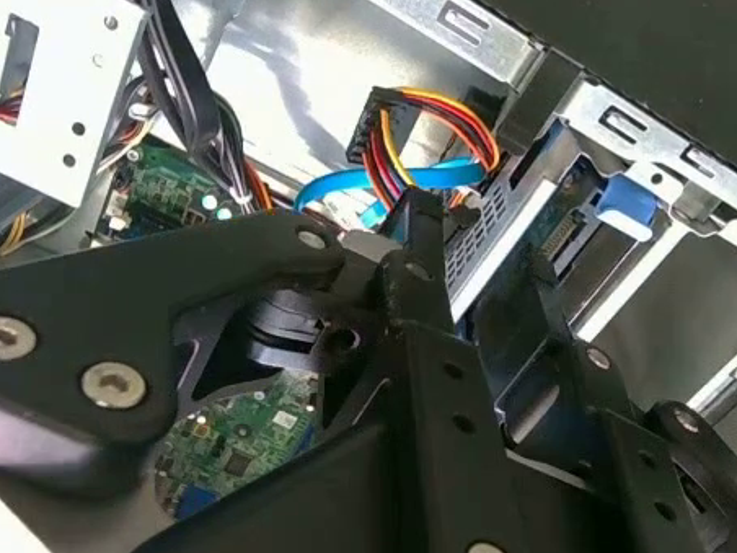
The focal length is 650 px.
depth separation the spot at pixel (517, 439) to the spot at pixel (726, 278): 11.7 centimetres.
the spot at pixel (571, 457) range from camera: 9.9 centimetres.
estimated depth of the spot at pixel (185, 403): 9.4 centimetres.
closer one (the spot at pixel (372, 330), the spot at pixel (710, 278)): The spot at pixel (372, 330).
